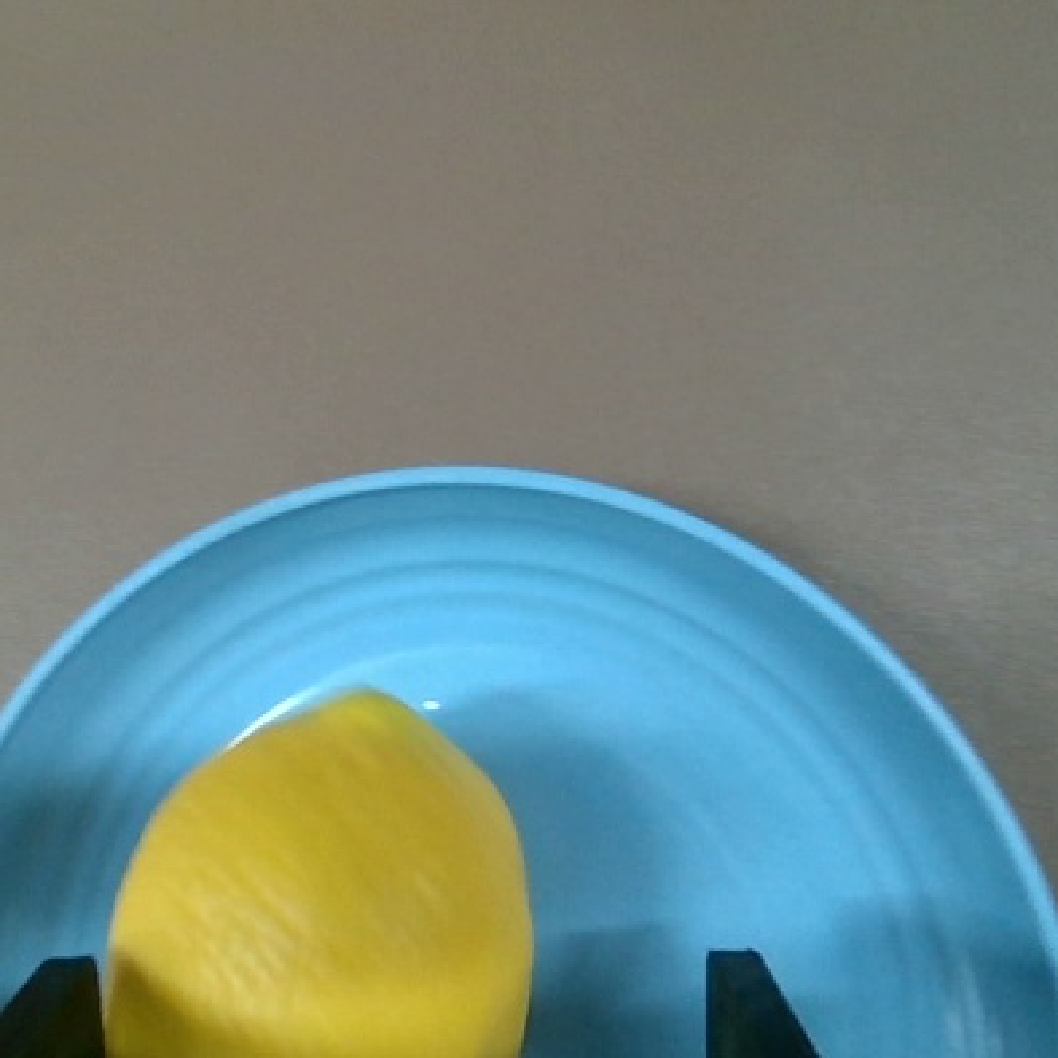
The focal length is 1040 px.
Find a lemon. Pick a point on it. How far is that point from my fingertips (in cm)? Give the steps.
Where the fingertips would meet: at (408, 968), depth ≈ 16.4 cm
Lemon: at (323, 949), depth ≈ 13.4 cm
Ahead = object depth − fingertip depth = 13.4 − 16.4 = -3.0 cm
Right of the fingertips ≈ -0.9 cm
Down from the fingertips ≈ -1.3 cm
Distance = √(ahead² + right² + down²) = √((-3.0)² + (-0.9)² + (-1.3)²) = 3.4 cm
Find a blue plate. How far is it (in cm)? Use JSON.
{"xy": [742, 750], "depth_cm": 17.3}
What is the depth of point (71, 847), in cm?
19.0
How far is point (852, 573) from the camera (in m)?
0.186
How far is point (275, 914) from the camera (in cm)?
13.6
